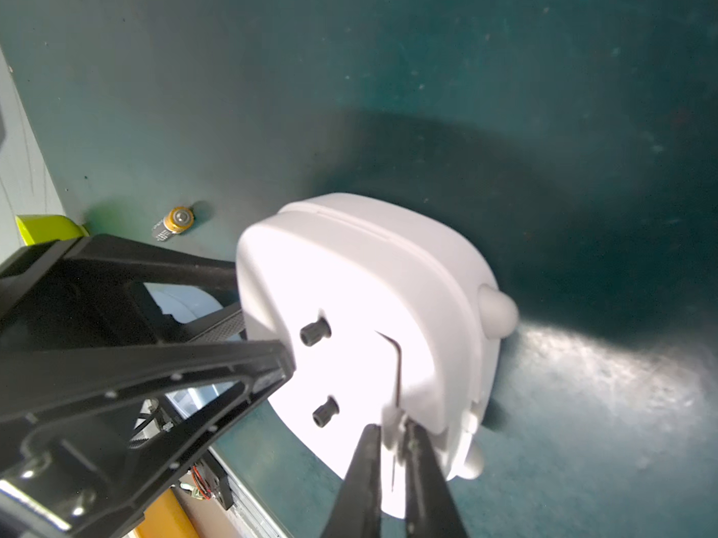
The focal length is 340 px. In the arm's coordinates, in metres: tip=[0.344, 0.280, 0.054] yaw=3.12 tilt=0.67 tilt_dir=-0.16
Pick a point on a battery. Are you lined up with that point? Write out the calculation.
Battery: pixel (172, 224)
Spot straight below the gripper: (388, 443)
Error right in the image ~ -0.205 m
Error up in the image ~ 0.013 m
Image right, in the arm's axes = (cos(yaw), sin(yaw)) = (cos(3.12), sin(3.12)) = (-1.000, 0.022)
Image up, in the arm's axes = (-sin(yaw), cos(yaw)) = (-0.022, -1.000)
Move = error right * image right + error up * image up = -0.205 * (-1.000, 0.022) + 0.013 * (-0.022, -1.000) = (0.205, -0.018) m
Goal = tip + move = (0.344, 0.280) + (0.205, -0.018) = (0.549, 0.262) m
Length of the move = sqrt(0.205**2 + (-0.018)**2) = 0.206 m
Lined up (within 0.02 m)? 0.206 >= 0.02, so no
